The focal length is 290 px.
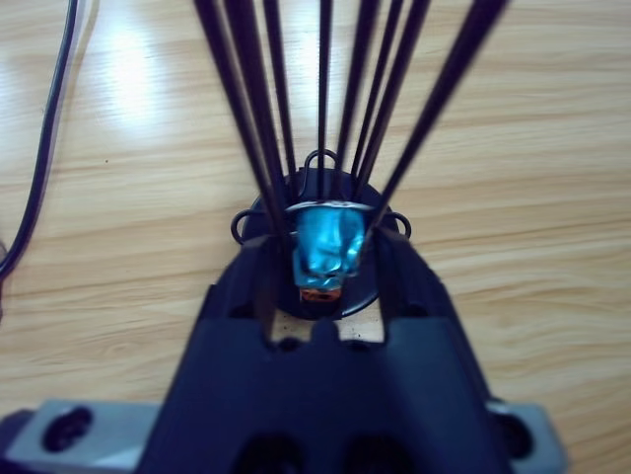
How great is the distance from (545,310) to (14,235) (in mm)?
382

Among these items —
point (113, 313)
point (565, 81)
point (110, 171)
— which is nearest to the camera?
point (113, 313)

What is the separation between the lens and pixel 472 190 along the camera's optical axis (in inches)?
9.10

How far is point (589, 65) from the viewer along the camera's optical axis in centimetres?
27.6

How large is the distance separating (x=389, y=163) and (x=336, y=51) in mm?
119

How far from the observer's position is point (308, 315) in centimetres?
18.6

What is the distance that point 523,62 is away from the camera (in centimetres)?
27.1

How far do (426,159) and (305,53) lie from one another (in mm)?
143

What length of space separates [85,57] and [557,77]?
427 millimetres

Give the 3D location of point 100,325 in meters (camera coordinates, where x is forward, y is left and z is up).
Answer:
(0.188, 0.145, -0.048)

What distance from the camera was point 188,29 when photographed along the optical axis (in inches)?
10.26

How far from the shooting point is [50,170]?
21.6cm

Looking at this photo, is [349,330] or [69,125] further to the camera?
[69,125]

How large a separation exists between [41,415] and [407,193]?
0.738 feet

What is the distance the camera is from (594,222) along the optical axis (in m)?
0.229

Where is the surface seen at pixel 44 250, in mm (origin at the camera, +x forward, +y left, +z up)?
(200, 194, 1)

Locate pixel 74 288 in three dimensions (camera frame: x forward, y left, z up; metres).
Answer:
(0.194, 0.167, -0.025)

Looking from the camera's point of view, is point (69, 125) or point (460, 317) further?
point (69, 125)

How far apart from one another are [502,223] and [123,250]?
278mm

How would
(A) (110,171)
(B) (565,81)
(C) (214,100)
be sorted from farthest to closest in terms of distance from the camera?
(B) (565,81)
(C) (214,100)
(A) (110,171)

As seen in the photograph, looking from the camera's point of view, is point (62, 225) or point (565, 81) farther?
point (565, 81)

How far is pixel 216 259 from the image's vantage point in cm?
20.5

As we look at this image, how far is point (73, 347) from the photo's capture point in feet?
0.603
